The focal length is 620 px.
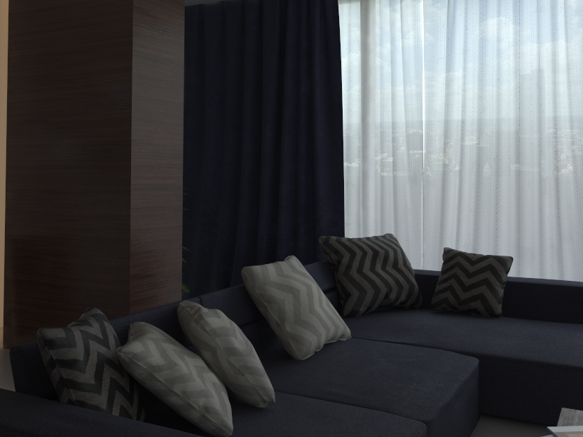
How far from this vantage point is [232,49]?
5015 millimetres

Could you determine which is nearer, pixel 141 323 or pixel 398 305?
pixel 141 323

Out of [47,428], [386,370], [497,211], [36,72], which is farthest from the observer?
[497,211]

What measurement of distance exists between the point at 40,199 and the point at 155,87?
1008mm

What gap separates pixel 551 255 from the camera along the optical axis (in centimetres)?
405

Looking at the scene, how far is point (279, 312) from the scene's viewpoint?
266 centimetres

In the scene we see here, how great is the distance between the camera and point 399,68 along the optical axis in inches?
176

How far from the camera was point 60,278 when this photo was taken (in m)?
3.77

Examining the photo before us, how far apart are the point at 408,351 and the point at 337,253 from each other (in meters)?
0.90

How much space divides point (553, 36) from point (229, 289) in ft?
8.97

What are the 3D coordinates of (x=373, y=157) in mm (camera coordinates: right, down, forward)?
(618, -460, 4604)

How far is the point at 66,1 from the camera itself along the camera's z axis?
144 inches

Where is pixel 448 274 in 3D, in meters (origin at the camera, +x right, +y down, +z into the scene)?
(0.91, 0.32, 3.59)

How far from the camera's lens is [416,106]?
440 centimetres

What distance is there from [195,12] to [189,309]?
11.8 ft

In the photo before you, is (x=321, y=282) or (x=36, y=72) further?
(x=36, y=72)

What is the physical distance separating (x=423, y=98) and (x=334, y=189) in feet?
3.11

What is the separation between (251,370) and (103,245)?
1800 millimetres

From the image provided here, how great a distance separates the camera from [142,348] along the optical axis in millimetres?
1813

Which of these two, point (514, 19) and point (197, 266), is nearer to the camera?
point (514, 19)

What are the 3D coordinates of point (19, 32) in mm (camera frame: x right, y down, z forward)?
(-1707, -1169, 3859)

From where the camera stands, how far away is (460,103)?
4.28 meters

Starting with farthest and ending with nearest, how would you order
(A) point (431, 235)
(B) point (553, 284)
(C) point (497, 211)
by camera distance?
1. (A) point (431, 235)
2. (C) point (497, 211)
3. (B) point (553, 284)
